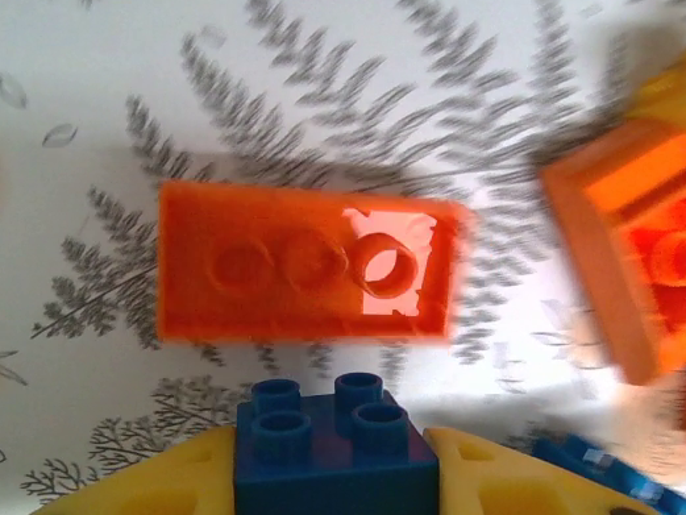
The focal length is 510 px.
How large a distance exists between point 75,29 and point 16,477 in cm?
9.7

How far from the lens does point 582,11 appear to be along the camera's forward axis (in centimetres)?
13.6

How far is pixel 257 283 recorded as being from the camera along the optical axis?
0.380 feet

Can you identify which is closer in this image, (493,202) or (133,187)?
(133,187)

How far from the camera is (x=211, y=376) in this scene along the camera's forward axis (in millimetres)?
118

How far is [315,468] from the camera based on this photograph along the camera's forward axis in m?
0.076

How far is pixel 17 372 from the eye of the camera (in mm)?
107

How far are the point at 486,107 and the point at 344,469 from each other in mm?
96

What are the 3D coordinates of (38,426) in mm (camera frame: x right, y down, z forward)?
(-67, 37, 109)

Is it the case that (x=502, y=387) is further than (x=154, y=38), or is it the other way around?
(x=502, y=387)

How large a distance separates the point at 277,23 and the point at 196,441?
90 millimetres

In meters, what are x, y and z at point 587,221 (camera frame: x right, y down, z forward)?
(0.058, -0.008, 0.124)

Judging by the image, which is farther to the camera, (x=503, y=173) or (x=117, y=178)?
(x=503, y=173)

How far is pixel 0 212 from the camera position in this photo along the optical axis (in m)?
0.104

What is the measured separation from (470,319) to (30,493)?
111 mm

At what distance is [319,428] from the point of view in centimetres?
9.0

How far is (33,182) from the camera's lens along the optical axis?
0.345ft
